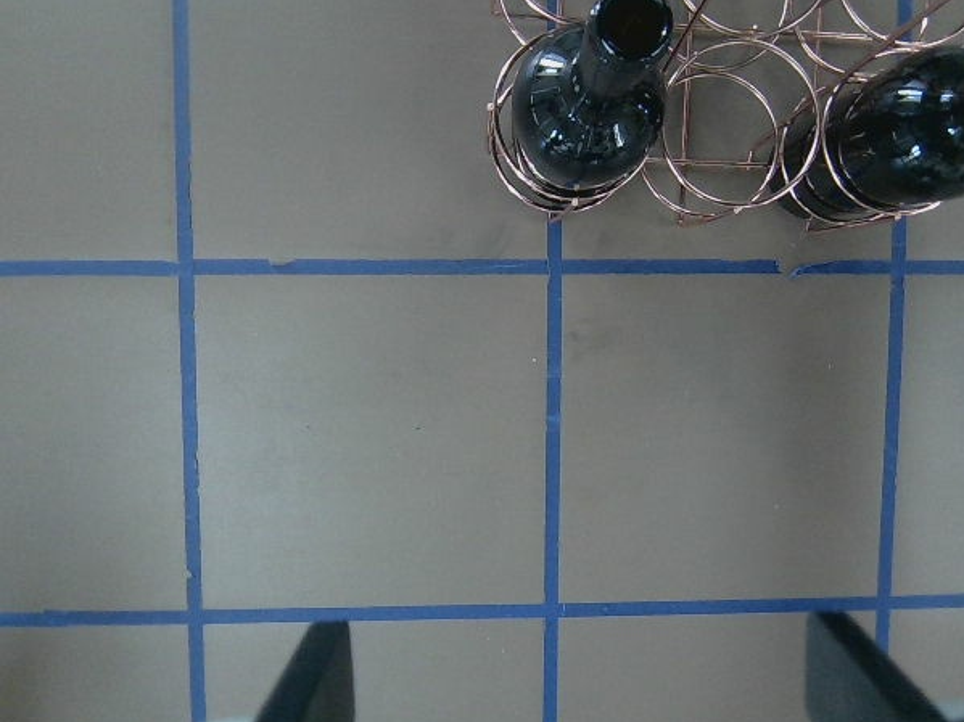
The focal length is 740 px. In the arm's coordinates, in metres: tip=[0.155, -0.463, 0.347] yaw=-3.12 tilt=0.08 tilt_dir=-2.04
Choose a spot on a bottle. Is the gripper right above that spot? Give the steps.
Bottle: pixel (588, 95)
Going straight down, the gripper lands at: (520, 430)
Gap right in the picture: about 0.024 m
Gap up in the picture: about 0.162 m
Picture right, in the arm's axes = (cos(yaw), sin(yaw)) = (cos(-3.12), sin(-3.12)) = (-1.000, -0.022)
Picture up, in the arm's axes = (-sin(yaw), cos(yaw)) = (0.022, -1.000)
Move = gap right * picture right + gap up * picture up = 0.024 * (-1.000, -0.022) + 0.162 * (0.022, -1.000) = (-0.020, -0.163) m
Target = tip + move = (0.155, -0.463) + (-0.020, -0.163) = (0.135, -0.626) m
Length of the move = sqrt((-0.020)^2 + (-0.163)^2) = 0.164 m
Lined up (within 0.02 m)? 0.164 >= 0.02, so no
